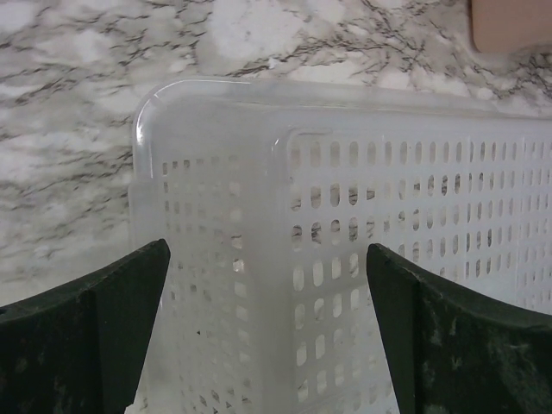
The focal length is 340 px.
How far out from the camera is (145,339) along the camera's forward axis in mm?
127

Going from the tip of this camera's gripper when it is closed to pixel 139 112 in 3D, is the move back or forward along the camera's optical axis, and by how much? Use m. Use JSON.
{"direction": "forward", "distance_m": 0.045}

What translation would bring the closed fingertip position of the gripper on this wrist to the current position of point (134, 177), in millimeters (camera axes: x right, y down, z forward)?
(-78, -38, 47)

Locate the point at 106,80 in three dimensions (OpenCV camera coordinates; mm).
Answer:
(-95, -71, 186)

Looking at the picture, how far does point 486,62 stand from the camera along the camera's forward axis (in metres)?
0.326

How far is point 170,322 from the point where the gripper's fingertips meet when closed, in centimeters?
10.1

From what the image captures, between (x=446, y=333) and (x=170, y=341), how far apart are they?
0.179 metres

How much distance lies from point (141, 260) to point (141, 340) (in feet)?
0.097

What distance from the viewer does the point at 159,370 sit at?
211mm

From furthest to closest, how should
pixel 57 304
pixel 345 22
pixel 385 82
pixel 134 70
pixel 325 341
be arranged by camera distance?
pixel 385 82 > pixel 345 22 > pixel 134 70 > pixel 325 341 > pixel 57 304

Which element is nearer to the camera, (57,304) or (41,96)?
(57,304)

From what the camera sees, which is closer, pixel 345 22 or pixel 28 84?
pixel 28 84

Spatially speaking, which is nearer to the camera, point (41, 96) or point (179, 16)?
point (41, 96)

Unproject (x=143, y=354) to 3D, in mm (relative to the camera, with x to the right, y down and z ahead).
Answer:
(-50, 54, 125)

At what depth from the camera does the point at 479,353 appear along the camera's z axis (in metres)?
0.065

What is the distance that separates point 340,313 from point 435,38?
26.2 centimetres

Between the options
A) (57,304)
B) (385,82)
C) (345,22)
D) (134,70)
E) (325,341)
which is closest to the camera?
(57,304)

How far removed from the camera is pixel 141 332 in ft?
0.407

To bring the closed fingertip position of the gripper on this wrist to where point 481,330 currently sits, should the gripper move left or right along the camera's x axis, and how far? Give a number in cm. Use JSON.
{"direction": "right", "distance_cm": 4.5}

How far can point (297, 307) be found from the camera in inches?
5.97

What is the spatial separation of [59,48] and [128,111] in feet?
0.143

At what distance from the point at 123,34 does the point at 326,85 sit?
13.6 centimetres

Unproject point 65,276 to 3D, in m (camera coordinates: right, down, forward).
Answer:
(-0.117, 0.037, 0.185)

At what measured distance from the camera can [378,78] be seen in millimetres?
269

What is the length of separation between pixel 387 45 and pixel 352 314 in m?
0.217

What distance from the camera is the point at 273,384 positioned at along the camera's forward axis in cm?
15.2

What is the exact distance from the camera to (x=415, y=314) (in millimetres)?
95
